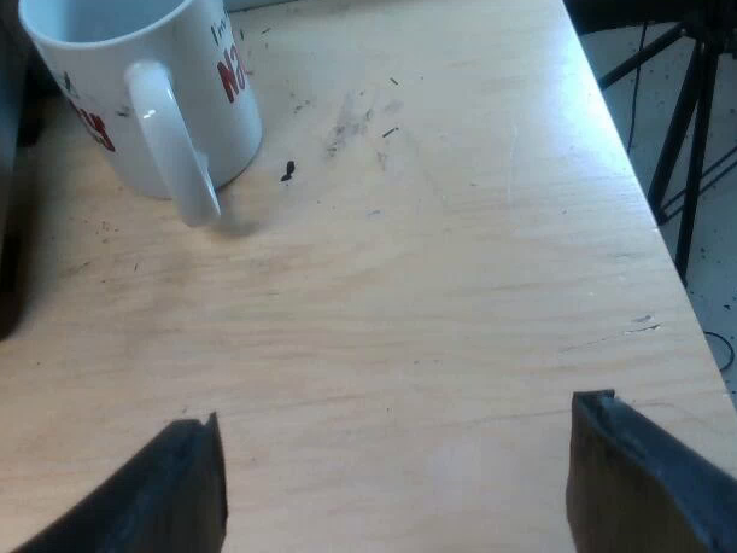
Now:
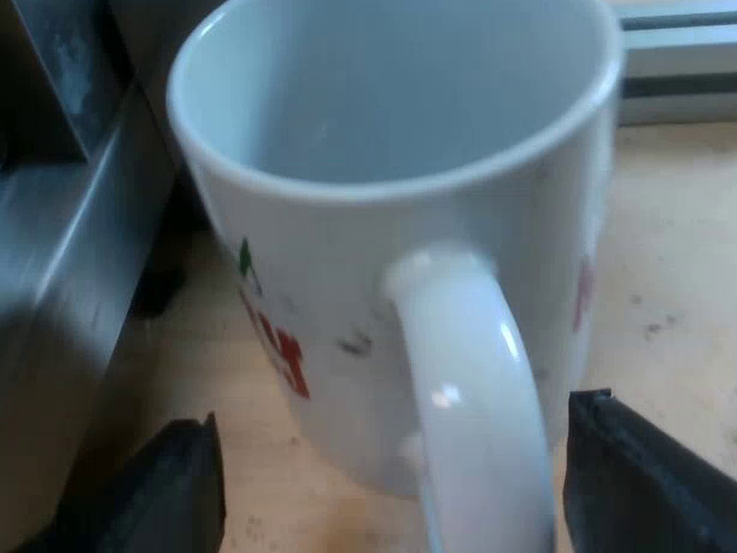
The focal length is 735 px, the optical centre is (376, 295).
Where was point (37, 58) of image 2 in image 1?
out of view
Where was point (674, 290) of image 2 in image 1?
[310, 88]
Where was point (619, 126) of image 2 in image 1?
[289, 1]
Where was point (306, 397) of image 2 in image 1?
[114, 150]
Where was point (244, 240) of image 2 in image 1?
[65, 73]
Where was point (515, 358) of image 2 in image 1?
[171, 98]
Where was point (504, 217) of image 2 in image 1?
[166, 46]
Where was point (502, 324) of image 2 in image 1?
[166, 87]
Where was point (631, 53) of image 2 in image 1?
out of view
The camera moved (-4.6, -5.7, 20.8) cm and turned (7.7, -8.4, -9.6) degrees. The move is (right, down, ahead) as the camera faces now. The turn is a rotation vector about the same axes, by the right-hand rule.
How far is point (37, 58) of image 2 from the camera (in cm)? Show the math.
Match in image 1: out of view, so can't triangulate
Depth by eye ≈ 17.7 cm
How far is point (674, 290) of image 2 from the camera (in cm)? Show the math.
Match in image 1: (310, 88)
Lens distortion: small
With the camera's turn undone = (310, 88) rotated by (-7.7, 8.4, 9.6) degrees = (444, 192)
Disparity in x = 444 − 674 = -230 px
Pixels from centre = 444 − 376 = 68 px
Depth = (focal length × move right − pixels from centre × move ahead) ÷ disparity = (735 × (-4.6) − 68 × 20.8) ÷ (-230) = (-3381 − 1414.4) ÷ (-230) = -4795.4 ÷ (-230) = 20.8 cm
